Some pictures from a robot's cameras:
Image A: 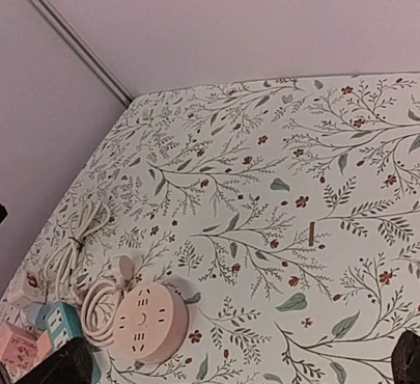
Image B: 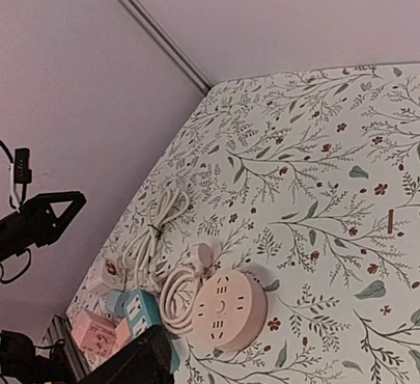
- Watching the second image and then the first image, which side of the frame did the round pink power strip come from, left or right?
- Right.
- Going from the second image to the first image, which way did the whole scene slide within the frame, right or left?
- Left.
